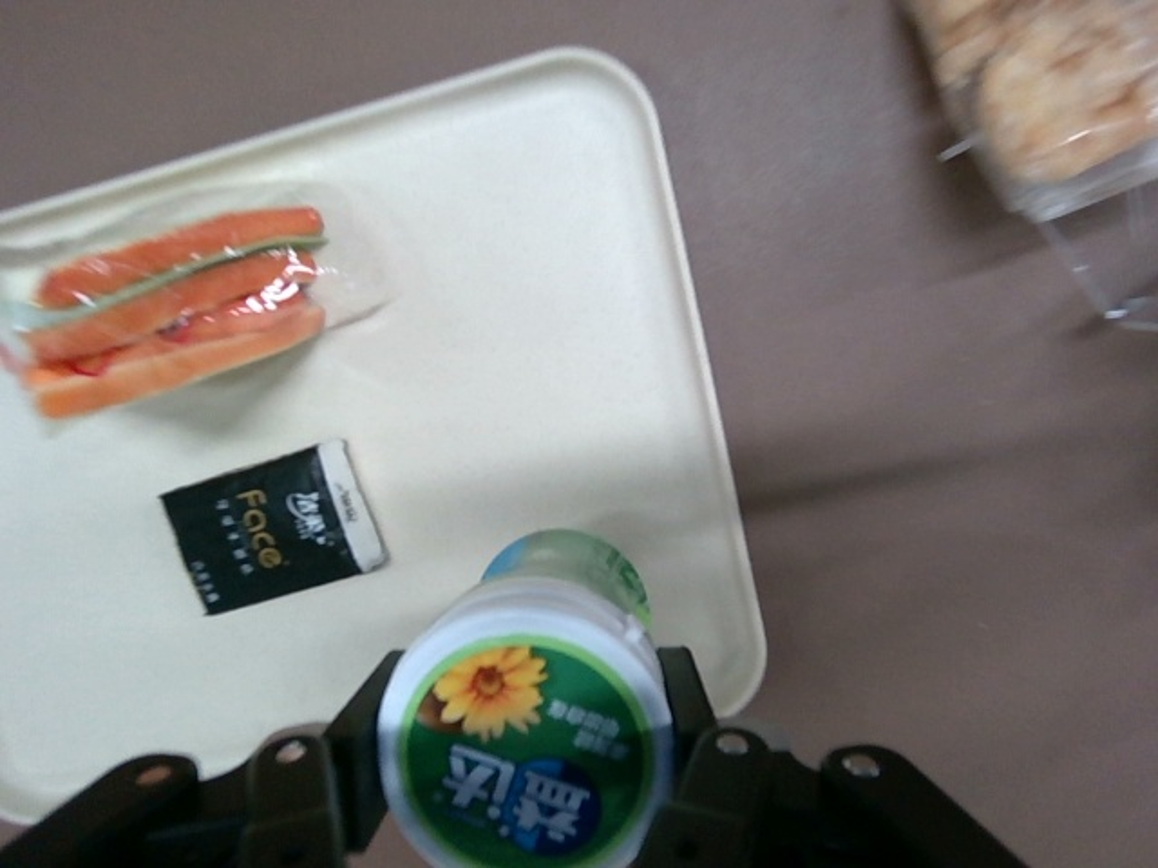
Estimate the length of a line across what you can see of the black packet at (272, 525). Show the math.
Actual size ≈ 5.1 cm
Edge pixels: (254, 467), (294, 591)
Size in pixels = √((294 − 254)² + (591 − 467)²) = 130 px
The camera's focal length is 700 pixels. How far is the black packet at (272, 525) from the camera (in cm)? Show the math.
Depth = focal length × actual size / size in pixels = 700 × 5.1 / 130 = 27.5 cm
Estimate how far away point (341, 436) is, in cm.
29.2
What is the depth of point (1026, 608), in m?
0.272
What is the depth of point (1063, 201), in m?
0.201
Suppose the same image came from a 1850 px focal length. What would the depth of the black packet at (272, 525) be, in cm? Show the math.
Depth = focal length × actual size / size in pixels = 1850 × 5.1 / 130 = 72.6 cm
